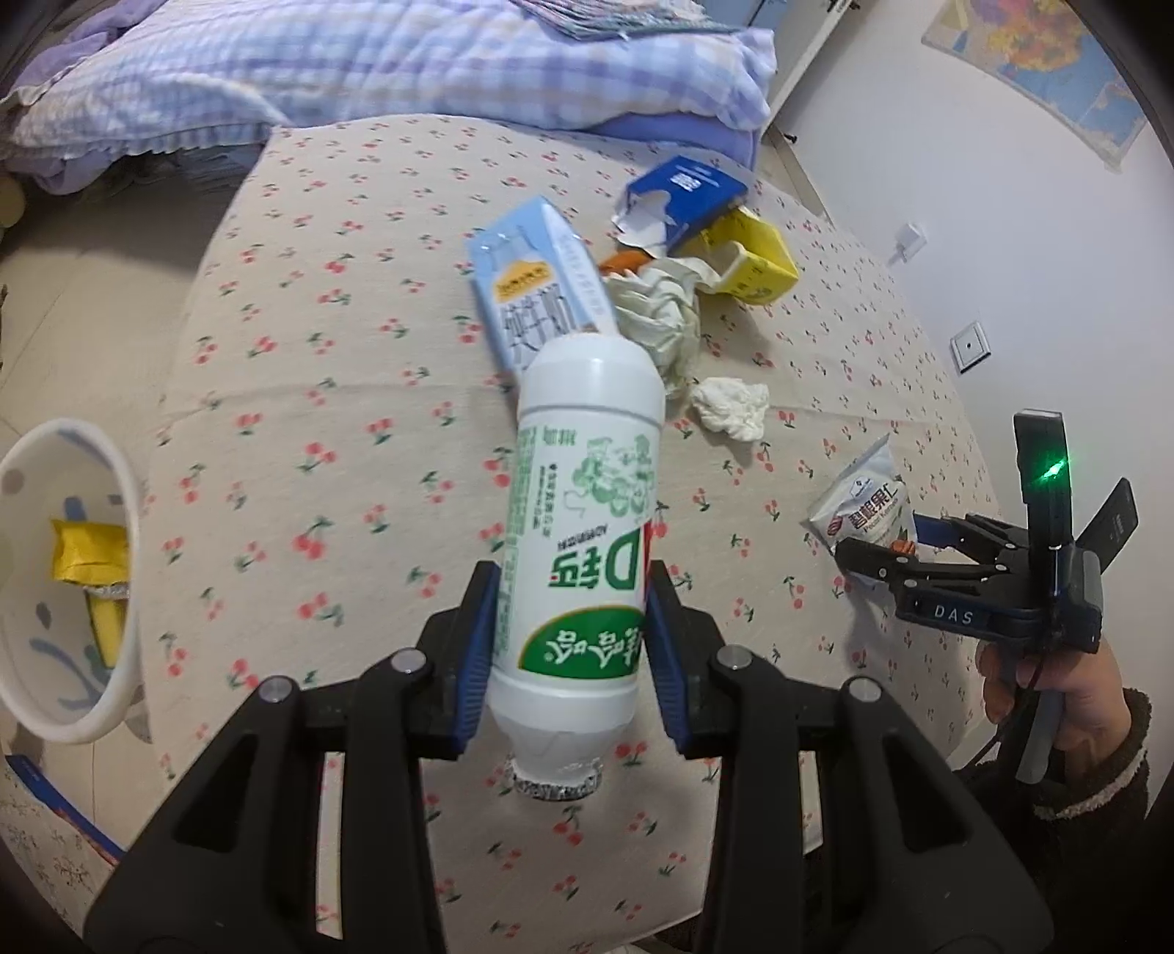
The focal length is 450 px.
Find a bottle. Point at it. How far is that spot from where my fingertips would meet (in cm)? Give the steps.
Where the fingertips would meet: at (569, 580), depth: about 13.1 cm
Bottle: at (593, 392), depth: about 9.7 cm
Forward = object depth - fingertip depth = 9.7 - 13.1 = -3.4 cm
Right of the fingertips: about 0.5 cm
Down from the fingertips: about -5.0 cm
Straight-line distance = sqrt(forward^2 + right^2 + down^2) = sqrt((-3.4)^2 + 0.5^2 + (-5.0)^2) = 6.1 cm
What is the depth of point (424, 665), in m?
0.07
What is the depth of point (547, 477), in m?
0.10
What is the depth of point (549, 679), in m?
0.09
